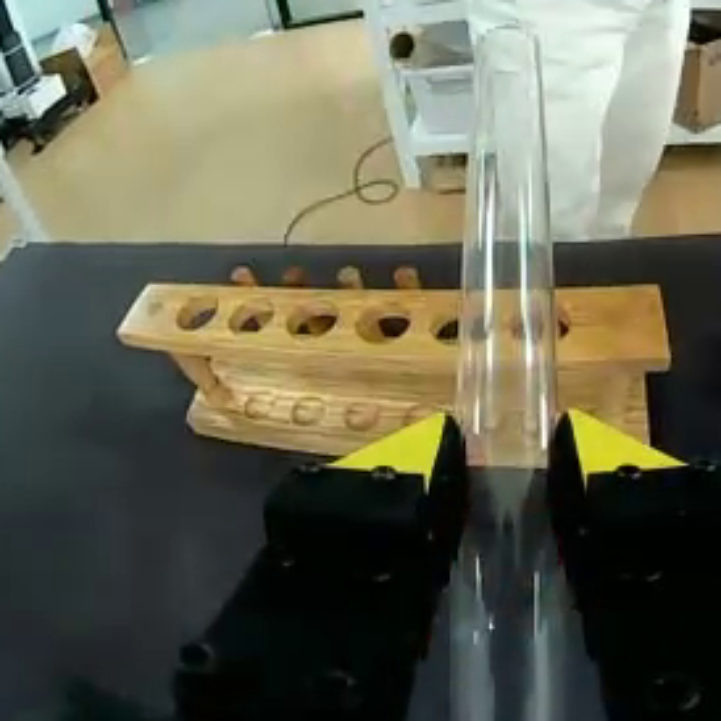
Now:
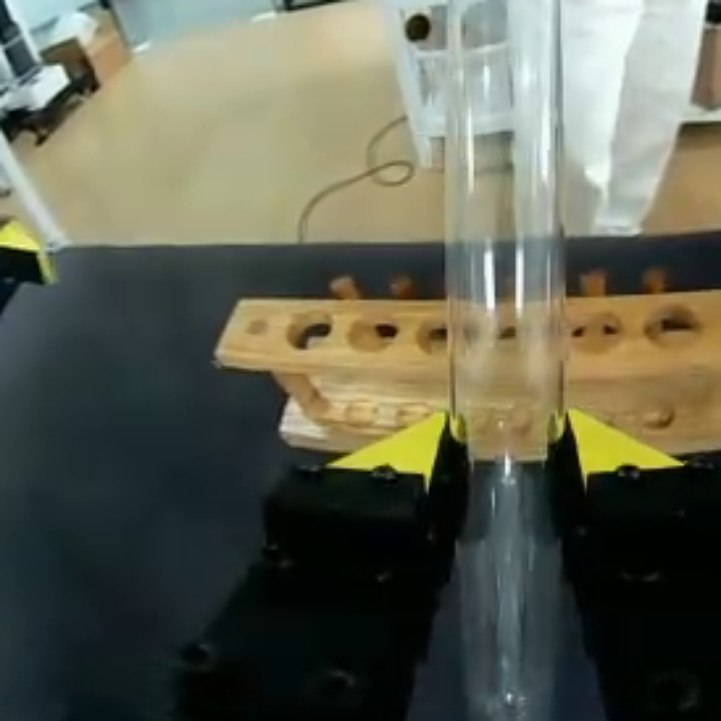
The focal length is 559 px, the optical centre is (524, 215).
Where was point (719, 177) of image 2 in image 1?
[703, 199]
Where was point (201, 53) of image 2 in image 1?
[198, 69]
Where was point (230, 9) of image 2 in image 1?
[229, 26]
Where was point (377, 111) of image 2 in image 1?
[364, 131]
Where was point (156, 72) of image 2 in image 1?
[153, 86]
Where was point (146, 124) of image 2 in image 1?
[141, 137]
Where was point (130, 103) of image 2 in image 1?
[126, 117]
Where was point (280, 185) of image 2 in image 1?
[267, 201]
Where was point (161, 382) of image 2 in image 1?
[99, 370]
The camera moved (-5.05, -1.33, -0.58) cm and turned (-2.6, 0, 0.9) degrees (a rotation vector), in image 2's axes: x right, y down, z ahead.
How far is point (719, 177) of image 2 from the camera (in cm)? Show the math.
Match in image 1: (703, 199)
Lens distortion: too large to triangulate
Estimated depth ≈ 156.1 cm
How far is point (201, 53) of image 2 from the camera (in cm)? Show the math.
Match in image 1: (198, 69)
Lens distortion: too large to triangulate
Estimated depth ≈ 285.0 cm
